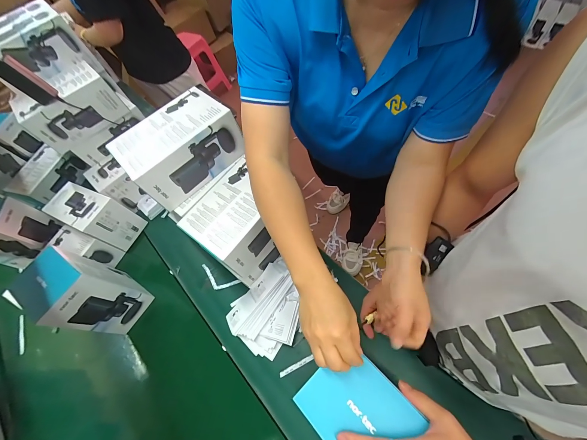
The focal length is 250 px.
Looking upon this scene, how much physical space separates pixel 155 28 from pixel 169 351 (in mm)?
1292

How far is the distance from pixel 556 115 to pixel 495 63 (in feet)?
0.51

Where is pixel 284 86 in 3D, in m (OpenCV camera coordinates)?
(-0.014, -0.201, 0.370)

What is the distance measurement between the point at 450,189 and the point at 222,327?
58.7 centimetres

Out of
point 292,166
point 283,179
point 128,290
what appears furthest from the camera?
point 292,166

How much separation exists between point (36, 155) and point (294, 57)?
112.5 centimetres

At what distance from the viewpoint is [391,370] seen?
53.2 centimetres

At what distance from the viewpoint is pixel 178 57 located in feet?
3.86

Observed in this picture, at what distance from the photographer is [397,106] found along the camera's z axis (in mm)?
380

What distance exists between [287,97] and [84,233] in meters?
0.68

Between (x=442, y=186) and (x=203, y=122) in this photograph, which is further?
(x=203, y=122)

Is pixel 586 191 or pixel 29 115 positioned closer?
pixel 586 191

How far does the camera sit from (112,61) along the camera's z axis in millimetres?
1289

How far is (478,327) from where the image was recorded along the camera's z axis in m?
0.32

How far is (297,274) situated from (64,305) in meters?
0.51

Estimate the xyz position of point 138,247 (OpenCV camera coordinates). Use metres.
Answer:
(-0.527, 0.092, 0.839)

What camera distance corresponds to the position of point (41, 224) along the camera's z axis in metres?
0.73

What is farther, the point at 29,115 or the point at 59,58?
the point at 59,58

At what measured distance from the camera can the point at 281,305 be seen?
60.2 cm

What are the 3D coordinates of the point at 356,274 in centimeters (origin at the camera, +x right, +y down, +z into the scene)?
(35.0, 30.3, 137.1)

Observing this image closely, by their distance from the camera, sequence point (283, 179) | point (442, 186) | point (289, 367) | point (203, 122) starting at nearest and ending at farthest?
point (283, 179) < point (442, 186) < point (203, 122) < point (289, 367)

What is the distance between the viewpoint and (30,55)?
0.64 metres

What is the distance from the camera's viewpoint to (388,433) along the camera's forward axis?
1.010 feet
